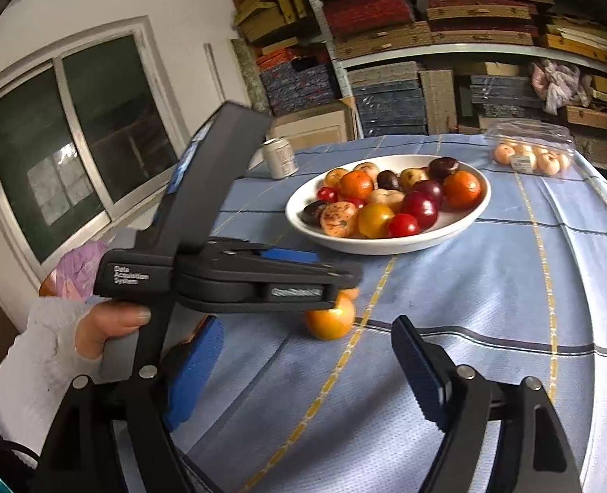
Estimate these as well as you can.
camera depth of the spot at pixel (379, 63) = 1.113 metres
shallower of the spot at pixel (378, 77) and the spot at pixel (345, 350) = The spot at pixel (345, 350)
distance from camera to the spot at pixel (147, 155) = 1.237 metres
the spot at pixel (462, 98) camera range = 1.032 metres
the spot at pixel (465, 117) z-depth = 1.080 metres
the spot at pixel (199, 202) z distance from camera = 0.109 metres
